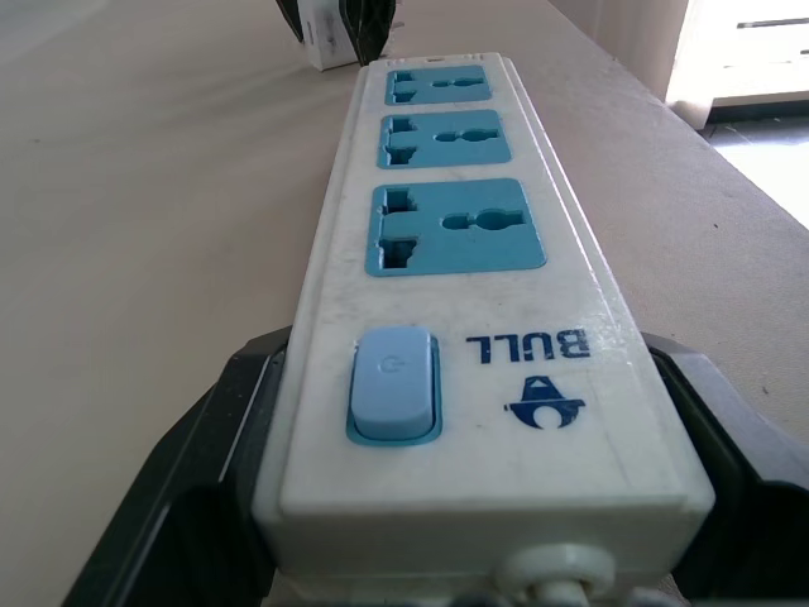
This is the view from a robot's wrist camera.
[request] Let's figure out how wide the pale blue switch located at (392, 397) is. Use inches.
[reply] 0.4 inches
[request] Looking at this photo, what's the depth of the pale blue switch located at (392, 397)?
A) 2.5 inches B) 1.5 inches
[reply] A)
